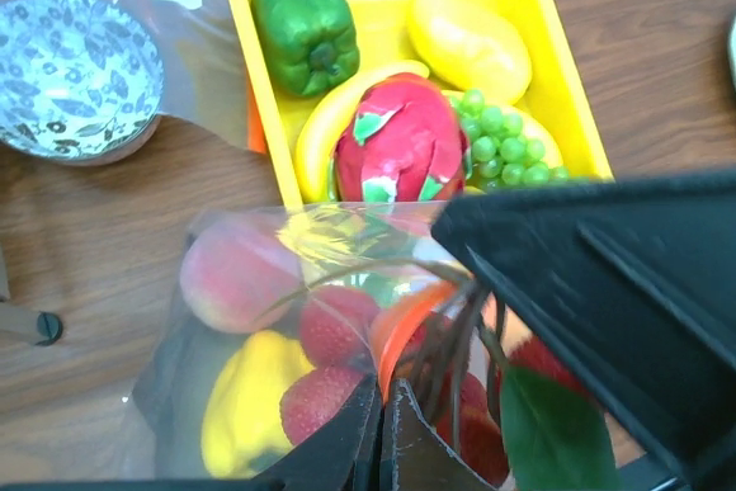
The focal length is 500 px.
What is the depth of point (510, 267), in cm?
11.6
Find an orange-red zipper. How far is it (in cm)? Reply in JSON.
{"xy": [404, 329], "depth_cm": 14.9}
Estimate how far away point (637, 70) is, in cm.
47.8
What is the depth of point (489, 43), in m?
0.387
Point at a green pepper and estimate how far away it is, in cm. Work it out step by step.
Pixel: (307, 38)
Edges: (264, 50), (354, 31)
Size in the image = sqrt((354 - 264)^2 + (50 - 31)^2) = 92 px
Physical size ≈ 6.6 cm
Distance = focal length * physical size / size in the image = 500 * 6.6 / 92 = 35.9 cm
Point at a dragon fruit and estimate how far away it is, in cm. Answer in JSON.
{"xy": [396, 137], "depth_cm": 31.4}
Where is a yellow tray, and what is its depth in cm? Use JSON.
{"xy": [574, 85], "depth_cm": 38.5}
